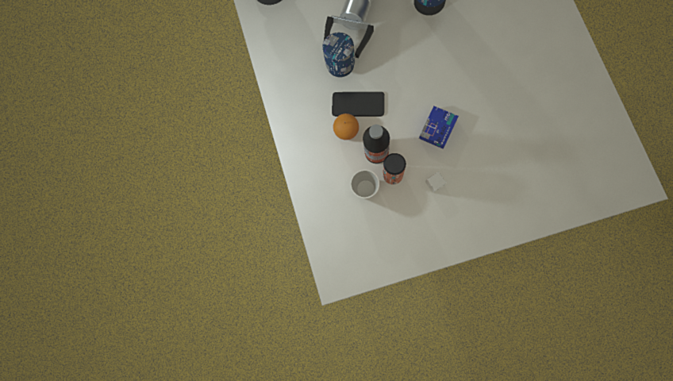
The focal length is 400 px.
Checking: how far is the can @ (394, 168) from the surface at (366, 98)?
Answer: 268 mm
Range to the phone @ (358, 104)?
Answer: 1107 mm
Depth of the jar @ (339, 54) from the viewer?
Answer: 999 mm
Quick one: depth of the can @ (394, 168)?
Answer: 940 mm
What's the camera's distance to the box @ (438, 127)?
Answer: 1051 mm
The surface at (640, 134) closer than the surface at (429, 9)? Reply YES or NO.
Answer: NO
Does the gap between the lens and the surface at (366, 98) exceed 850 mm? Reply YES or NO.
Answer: YES
